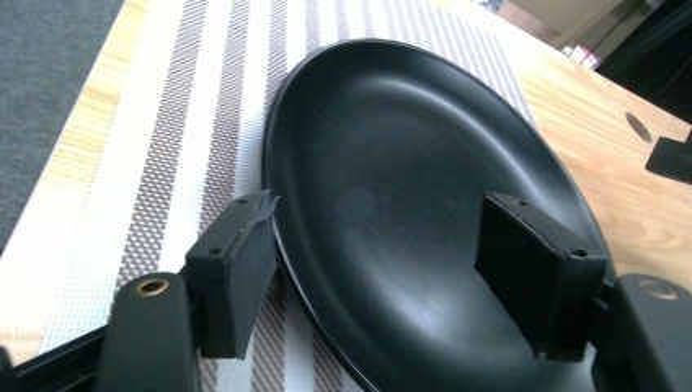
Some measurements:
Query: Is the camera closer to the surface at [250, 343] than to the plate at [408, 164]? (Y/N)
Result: Y
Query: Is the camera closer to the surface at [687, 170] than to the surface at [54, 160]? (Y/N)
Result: N
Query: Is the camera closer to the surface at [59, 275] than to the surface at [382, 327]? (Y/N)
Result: Y
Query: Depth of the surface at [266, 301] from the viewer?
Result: About 13.2 cm from the camera.
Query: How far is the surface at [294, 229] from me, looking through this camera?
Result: It's roughly 12.9 cm from the lens.
